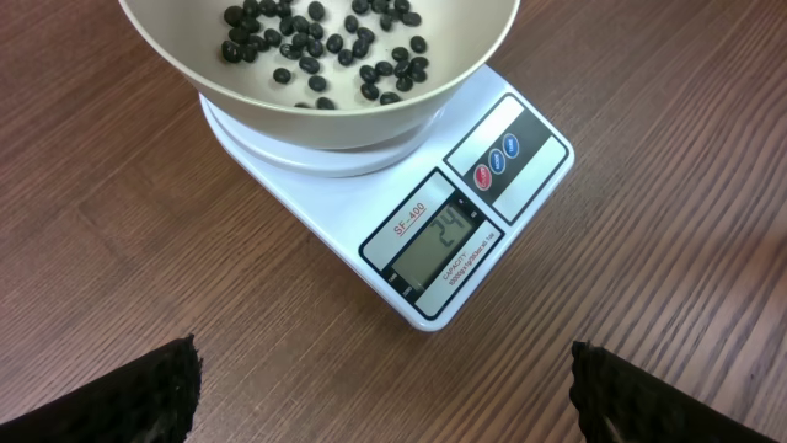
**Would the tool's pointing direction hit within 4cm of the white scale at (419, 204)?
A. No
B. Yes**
B.

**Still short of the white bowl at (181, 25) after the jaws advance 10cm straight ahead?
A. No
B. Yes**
B.

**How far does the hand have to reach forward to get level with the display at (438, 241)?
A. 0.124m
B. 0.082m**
A.

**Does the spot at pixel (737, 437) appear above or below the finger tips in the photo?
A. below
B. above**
A.

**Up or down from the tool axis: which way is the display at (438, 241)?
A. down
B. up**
A.

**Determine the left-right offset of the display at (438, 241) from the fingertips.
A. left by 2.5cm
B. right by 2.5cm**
B.

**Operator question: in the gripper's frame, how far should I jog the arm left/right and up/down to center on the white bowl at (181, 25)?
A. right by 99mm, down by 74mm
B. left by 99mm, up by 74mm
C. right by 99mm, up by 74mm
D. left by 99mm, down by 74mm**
B.

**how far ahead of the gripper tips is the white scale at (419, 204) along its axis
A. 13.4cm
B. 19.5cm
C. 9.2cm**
A.

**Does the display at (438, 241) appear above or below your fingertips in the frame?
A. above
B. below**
A.

